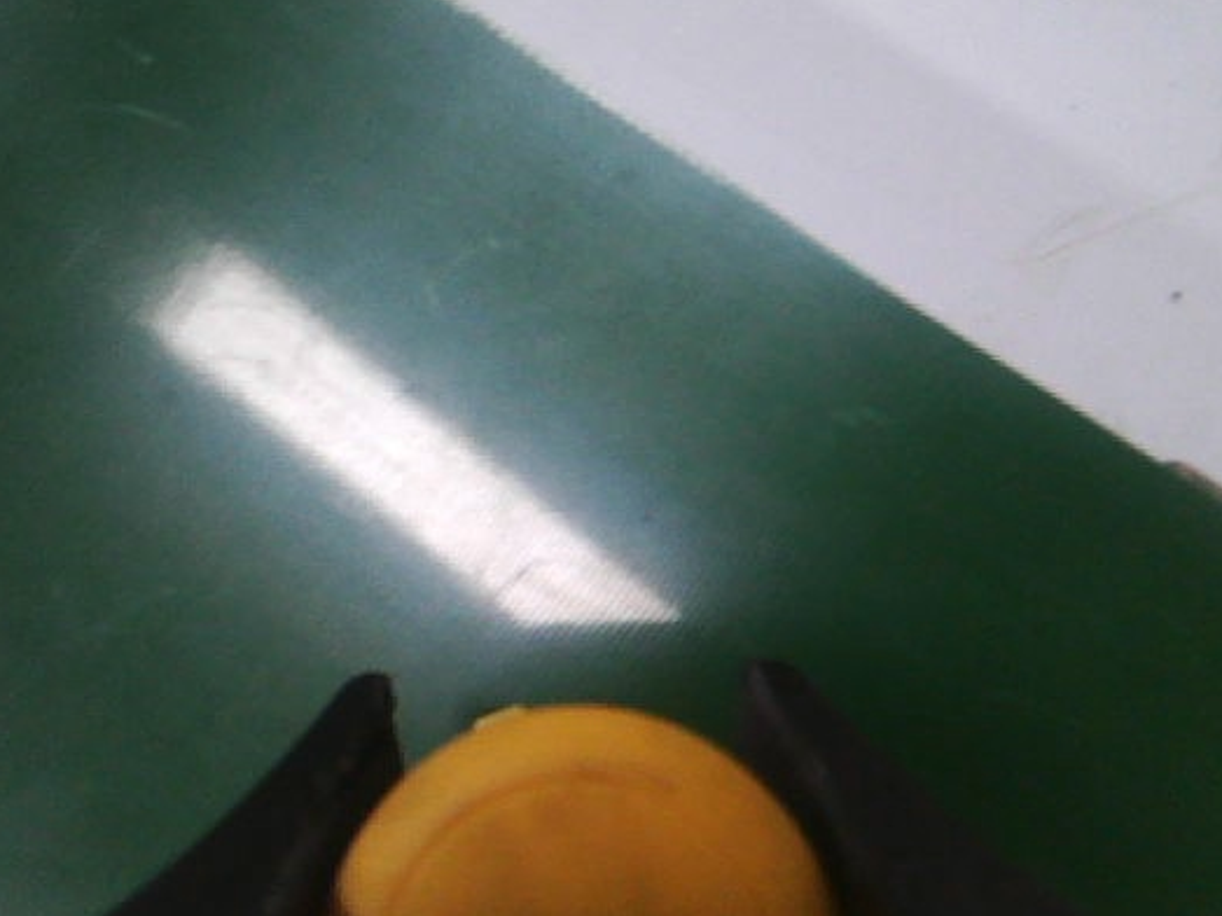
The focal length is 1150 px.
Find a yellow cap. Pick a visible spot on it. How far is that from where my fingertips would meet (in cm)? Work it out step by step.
Where the fingertips would meet: pixel (591, 760), depth ≈ 11.7 cm
Yellow cap: pixel (578, 870), depth ≈ 7.9 cm
Forward = object depth - fingertip depth = 7.9 - 11.7 = -3.8 cm
Right of the fingertips ≈ -0.2 cm
Down from the fingertips ≈ -0.3 cm
Total distance = sqrt(forward^2 + right^2 + down^2) = sqrt((-3.8)^2 + (-0.2)^2 + (-0.3)^2) = 3.8 cm
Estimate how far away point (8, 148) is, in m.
0.18
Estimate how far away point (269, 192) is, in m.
0.17
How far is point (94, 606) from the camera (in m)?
0.17
